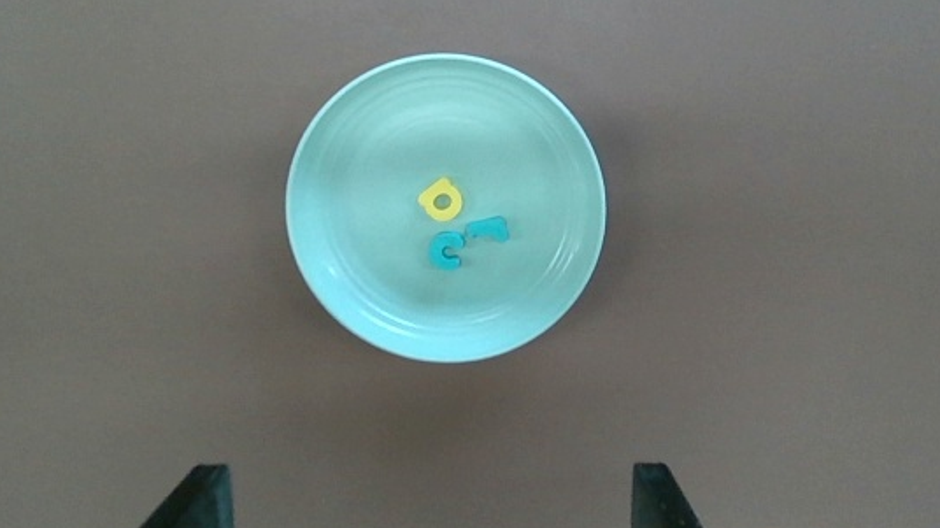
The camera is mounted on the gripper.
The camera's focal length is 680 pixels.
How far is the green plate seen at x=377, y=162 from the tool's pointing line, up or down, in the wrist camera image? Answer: 76mm up.
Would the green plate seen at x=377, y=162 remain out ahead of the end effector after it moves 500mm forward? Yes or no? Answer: No.
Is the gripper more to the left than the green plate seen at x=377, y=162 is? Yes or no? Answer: No.
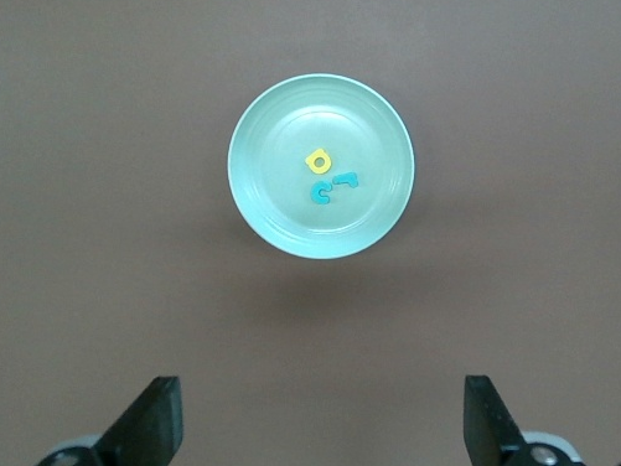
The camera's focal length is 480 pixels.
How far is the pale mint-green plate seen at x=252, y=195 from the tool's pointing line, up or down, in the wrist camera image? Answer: 41mm up.
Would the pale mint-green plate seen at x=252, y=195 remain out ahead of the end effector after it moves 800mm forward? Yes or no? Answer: No.
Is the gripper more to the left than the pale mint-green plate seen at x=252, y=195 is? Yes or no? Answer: No.
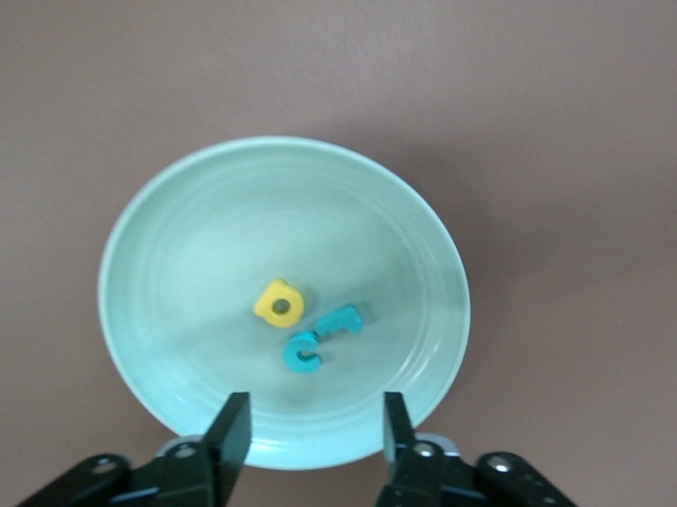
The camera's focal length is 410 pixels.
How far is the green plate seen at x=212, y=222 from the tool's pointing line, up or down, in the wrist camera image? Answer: 76mm up.
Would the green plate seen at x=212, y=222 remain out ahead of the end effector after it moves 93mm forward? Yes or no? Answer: No.
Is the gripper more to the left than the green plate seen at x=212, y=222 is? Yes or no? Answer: No.
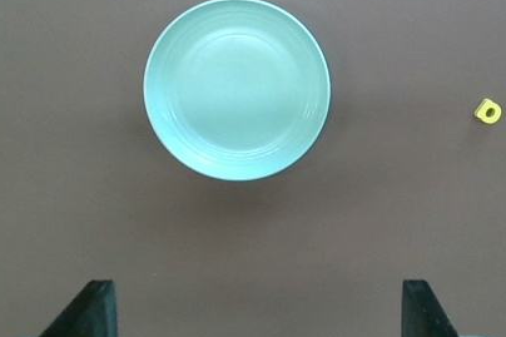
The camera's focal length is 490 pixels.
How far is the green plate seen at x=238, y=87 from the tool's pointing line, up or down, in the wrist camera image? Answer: 51mm up.
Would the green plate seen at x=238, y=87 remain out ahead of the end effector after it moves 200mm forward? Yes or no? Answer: Yes.
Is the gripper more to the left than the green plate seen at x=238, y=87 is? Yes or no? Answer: No.
